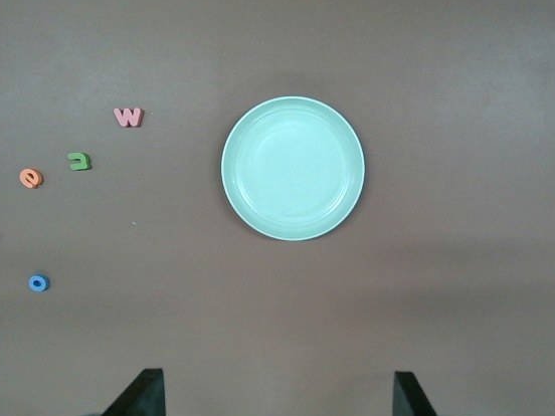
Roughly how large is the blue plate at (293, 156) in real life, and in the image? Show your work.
Physical span ≈ 19.7 cm
Edges: (293, 96), (293, 239)
Span in the image = 239 − 96 = 143 px
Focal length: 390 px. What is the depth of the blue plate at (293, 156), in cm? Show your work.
Depth = focal length × physical span / span in the image = 390 × 19.7 / 143 = 53.7 cm
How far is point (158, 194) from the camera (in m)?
0.56
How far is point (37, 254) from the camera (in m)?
0.58
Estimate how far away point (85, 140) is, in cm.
54.5
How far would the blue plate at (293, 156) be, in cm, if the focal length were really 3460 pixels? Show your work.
Depth = focal length × physical span / span in the image = 3460 × 19.7 / 143 = 476.7 cm
